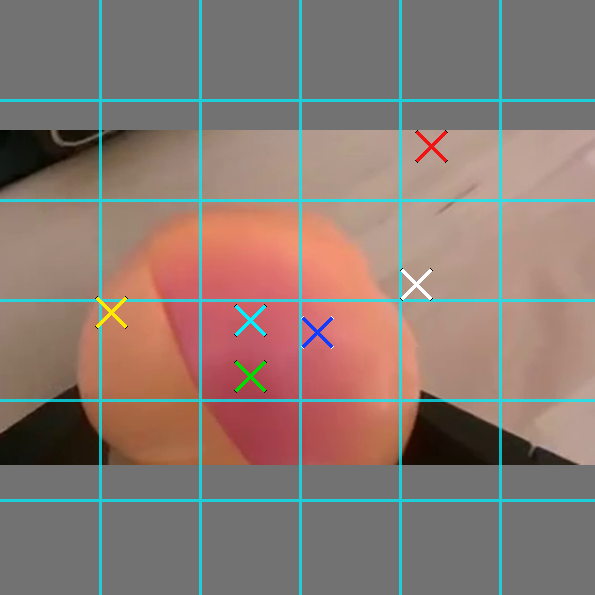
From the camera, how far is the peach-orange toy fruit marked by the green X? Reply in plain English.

The distance from the camera to the peach-orange toy fruit marked by the green X is 73mm.

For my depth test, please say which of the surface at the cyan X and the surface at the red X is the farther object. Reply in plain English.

Out of the surface at the cyan X and the surface at the red X, the one further from the camera is the surface at the red X.

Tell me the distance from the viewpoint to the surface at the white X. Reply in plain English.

In this image, the depth of the surface at the white X is roughly 132mm.

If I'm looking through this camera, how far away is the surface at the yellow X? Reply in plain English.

From the viewpoint of this photo, the surface at the yellow X is 76mm away.

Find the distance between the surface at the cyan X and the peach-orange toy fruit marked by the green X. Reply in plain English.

distance from the surface at the cyan X to the peach-orange toy fruit marked by the green X is roughly 7mm

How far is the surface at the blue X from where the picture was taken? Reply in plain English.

The photo places the surface at the blue X at a depth of 76mm.

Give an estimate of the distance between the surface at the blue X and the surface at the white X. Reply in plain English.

The direct distance between the surface at the blue X and the surface at the white X works out to 61mm.

